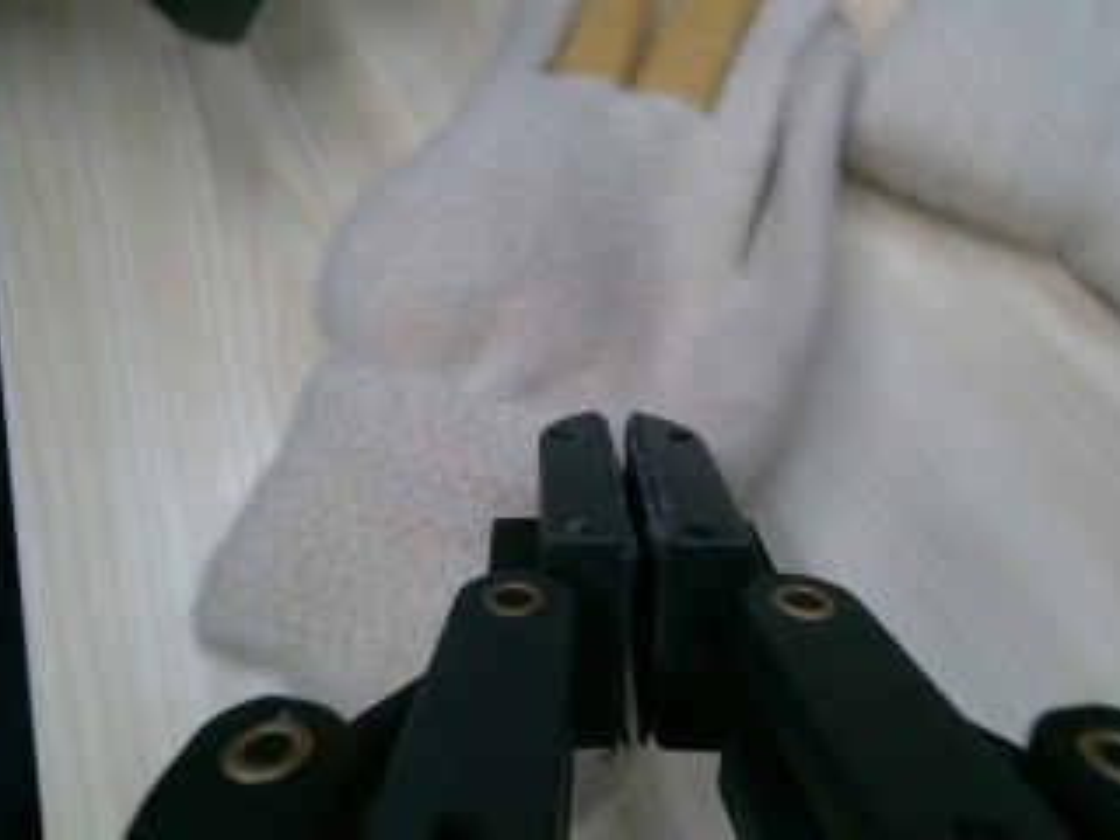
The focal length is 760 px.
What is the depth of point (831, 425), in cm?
14.0
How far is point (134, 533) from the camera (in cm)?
14.9
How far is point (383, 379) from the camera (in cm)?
12.2
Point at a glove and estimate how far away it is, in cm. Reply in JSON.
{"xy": [579, 267], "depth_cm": 14.4}
